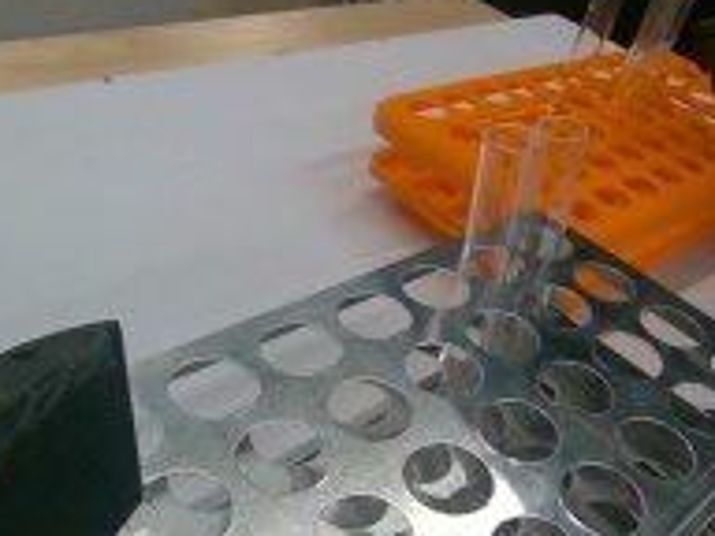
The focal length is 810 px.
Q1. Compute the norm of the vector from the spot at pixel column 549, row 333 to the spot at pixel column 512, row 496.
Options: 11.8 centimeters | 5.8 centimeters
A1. 5.8 centimeters

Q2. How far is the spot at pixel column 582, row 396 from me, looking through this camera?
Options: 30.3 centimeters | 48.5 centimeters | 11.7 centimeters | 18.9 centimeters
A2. 18.9 centimeters

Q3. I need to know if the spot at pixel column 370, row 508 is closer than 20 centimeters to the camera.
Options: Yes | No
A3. Yes

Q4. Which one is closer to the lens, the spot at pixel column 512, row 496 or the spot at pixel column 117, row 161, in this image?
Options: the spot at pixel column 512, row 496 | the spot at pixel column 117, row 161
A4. the spot at pixel column 512, row 496

